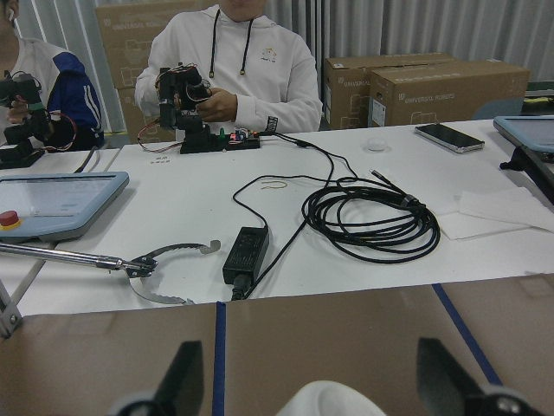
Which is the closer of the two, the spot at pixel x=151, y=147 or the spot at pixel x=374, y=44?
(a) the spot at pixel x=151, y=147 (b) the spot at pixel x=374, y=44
a
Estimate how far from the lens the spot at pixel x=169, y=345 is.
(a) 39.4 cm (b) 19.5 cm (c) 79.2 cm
a
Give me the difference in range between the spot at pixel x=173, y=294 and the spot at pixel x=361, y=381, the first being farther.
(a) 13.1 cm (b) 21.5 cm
b
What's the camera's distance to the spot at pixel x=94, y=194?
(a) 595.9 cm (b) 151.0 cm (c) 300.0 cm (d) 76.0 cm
d
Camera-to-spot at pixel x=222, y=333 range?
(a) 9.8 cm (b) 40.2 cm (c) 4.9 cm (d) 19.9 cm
b
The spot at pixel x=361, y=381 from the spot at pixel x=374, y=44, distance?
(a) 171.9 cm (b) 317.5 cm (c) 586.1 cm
b
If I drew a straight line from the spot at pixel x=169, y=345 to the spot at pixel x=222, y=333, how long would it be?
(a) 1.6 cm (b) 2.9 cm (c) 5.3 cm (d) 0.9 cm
c
